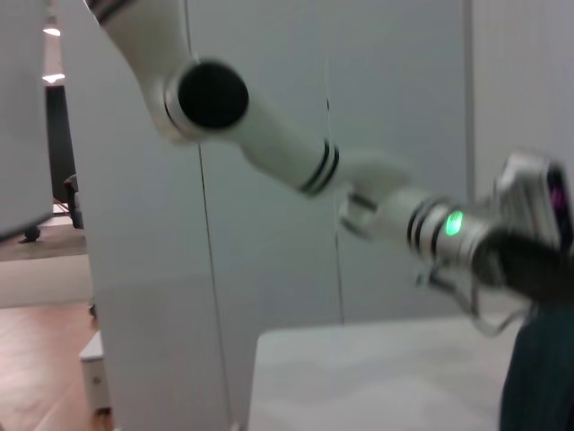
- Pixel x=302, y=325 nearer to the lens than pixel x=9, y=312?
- Yes.
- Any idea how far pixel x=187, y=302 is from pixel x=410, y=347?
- 0.99 metres.
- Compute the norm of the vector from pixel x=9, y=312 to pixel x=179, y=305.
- 1.86 metres.
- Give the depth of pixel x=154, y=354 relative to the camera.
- 1.62 metres.
